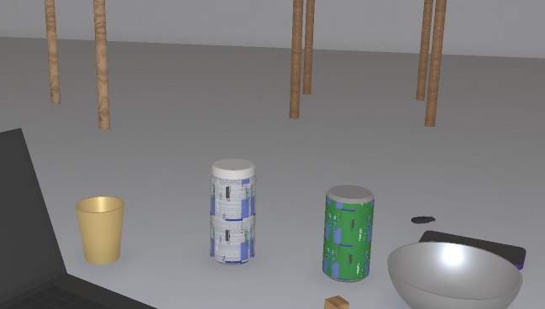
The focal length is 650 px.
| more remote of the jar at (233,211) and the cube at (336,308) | jar |
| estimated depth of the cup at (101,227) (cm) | 90.7 |
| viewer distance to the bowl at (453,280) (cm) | 88.2 |
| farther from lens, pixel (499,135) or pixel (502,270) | pixel (499,135) |
